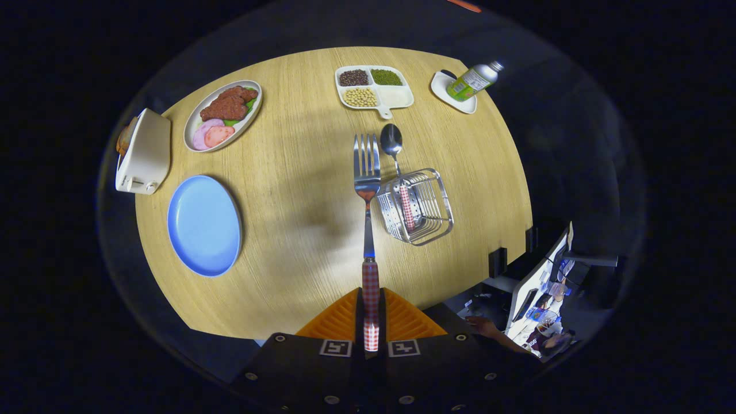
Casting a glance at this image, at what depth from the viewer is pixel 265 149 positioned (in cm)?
27.3

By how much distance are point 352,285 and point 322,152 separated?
0.27m

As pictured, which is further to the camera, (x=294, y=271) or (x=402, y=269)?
(x=402, y=269)

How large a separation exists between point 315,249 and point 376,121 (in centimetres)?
28.4

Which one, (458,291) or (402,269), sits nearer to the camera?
(402,269)

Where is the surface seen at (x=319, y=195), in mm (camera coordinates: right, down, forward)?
(-86, -36, 295)

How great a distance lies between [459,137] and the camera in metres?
0.35

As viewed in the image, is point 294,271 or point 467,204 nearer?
point 294,271

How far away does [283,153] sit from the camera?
0.920 feet

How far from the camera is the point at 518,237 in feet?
1.32

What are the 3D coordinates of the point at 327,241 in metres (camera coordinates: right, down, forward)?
(-0.075, 0.050, 0.298)

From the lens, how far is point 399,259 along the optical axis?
1.065 ft

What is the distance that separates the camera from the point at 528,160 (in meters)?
0.42

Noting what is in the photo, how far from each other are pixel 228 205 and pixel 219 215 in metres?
0.03

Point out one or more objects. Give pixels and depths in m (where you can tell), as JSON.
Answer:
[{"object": "fork", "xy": [367, 178], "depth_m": 0.173}, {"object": "spoon", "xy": [393, 144], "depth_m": 0.249}, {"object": "bottle", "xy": [468, 83]}, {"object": "wooden table", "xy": [310, 241], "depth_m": 0.292}, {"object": "white toaster", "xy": [144, 152]}, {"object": "wire cutlery holder", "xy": [428, 207]}]

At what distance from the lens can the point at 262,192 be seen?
0.27 metres

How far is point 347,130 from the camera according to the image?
0.990 ft

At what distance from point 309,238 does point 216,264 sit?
203 millimetres
